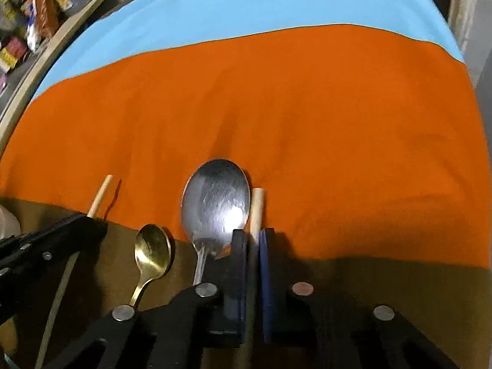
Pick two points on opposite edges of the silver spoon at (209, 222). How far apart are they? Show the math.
Real size ≈ 3.1 cm
Edge pixels: (181, 222), (246, 222)
Apparent size = 246 - 181 = 65 px
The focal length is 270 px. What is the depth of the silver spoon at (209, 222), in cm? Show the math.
Depth = focal length · real size / apparent size = 270 · 3.1 / 65 = 12.9 cm
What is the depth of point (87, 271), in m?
0.14
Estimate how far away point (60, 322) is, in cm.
12.5
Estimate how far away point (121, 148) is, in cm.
17.3
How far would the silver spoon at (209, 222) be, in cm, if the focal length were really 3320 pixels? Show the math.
Depth = focal length · real size / apparent size = 3320 · 3.1 / 65 = 158.3 cm
